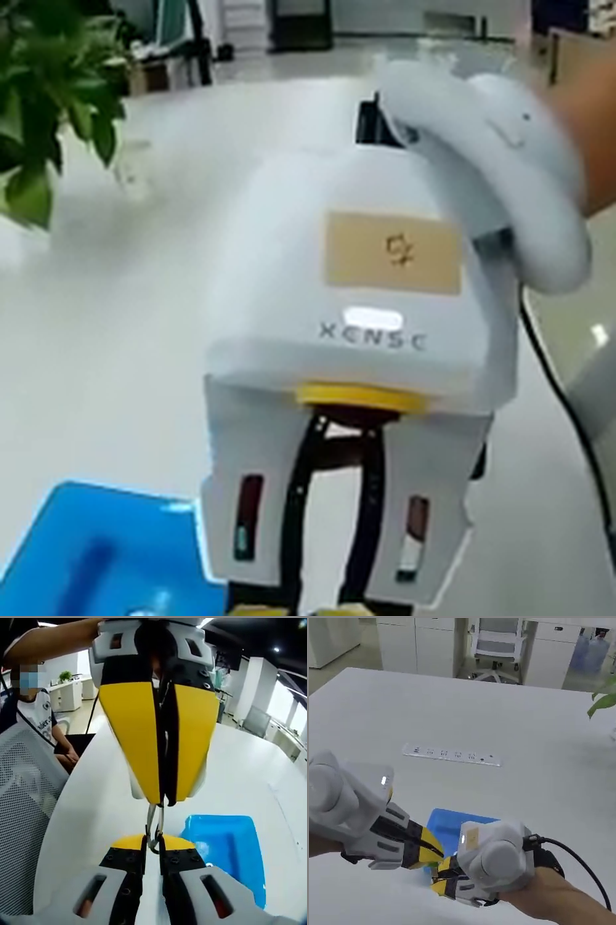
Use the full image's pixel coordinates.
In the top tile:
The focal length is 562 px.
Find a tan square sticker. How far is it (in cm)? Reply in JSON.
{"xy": [394, 248], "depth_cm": 10.1}
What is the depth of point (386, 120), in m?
0.134
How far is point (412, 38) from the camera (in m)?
5.357
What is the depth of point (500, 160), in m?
0.101
